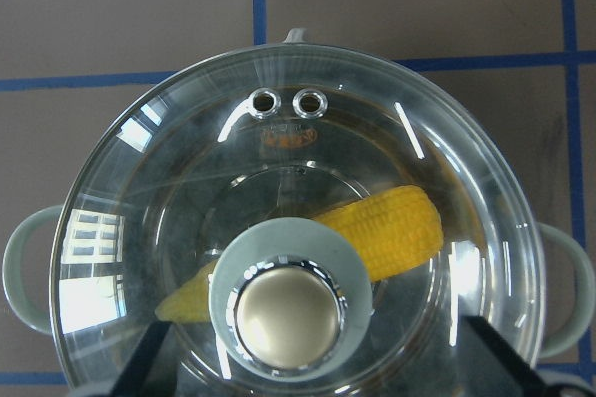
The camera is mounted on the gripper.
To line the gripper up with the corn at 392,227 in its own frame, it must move 0.9 centimeters up.
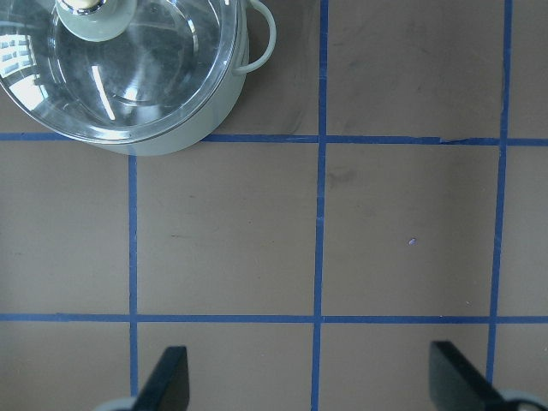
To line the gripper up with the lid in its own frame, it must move 17.5 centimeters up.
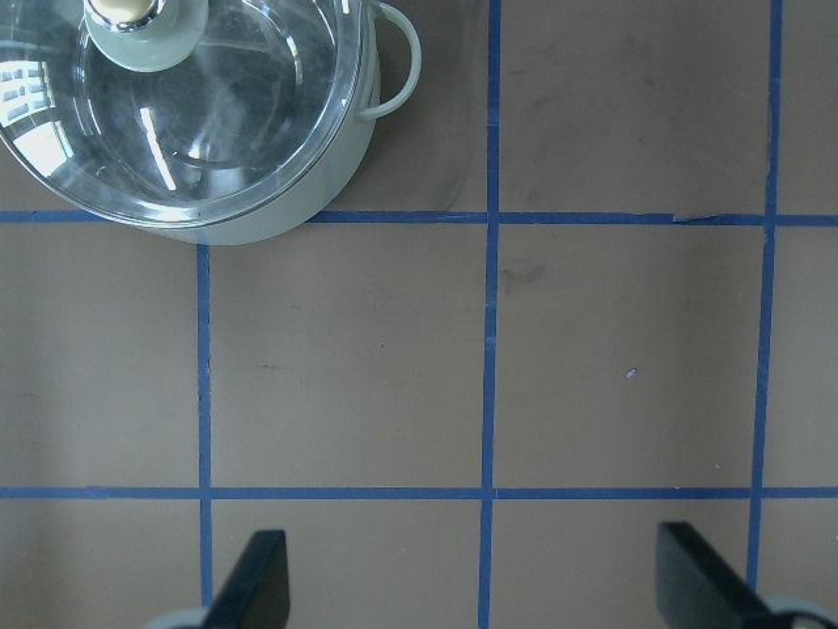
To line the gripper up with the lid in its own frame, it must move 15.4 centimeters up.
